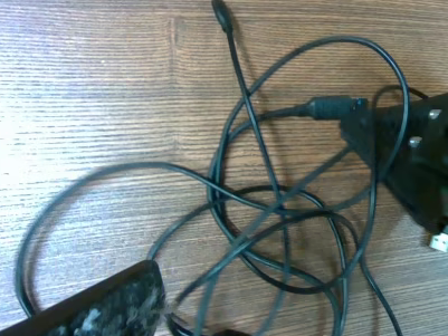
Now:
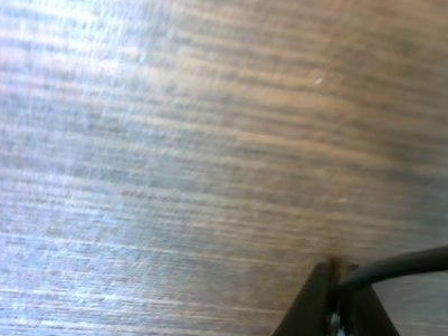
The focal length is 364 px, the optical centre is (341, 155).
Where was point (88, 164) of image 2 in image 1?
[153, 208]
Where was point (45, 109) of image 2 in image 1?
[133, 189]
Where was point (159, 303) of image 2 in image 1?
[193, 266]
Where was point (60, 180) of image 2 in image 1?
[142, 218]
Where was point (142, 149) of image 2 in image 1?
[175, 196]
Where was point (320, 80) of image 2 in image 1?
[243, 151]
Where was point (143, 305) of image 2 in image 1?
[186, 269]
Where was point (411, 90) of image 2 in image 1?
[281, 146]
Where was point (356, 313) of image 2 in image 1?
on the gripper
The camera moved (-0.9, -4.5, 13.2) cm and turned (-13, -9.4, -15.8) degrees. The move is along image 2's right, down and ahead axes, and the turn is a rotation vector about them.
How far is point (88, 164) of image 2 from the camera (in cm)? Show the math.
Match in image 1: (153, 208)
Lens distortion: small
With the camera's turn undone = (153, 208) rotated by (13, 9.4, 15.8) degrees = (226, 83)
Disparity in x = 226 - 88 = 138 px
Pixels from centre = 226 - 341 = -115 px
Depth = (focal length × move right - pixels from centre × move ahead) / disparity = (364 × (-0.9) - (-115) × 13.2) / 138 = (-327.6 - (-1518)) / 138 = 1190.4 / 138 = 8.6 cm
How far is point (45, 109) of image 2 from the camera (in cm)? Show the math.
Match in image 1: (133, 189)
Lens distortion: too large to triangulate
Depth by eye ≈ 8.3 cm
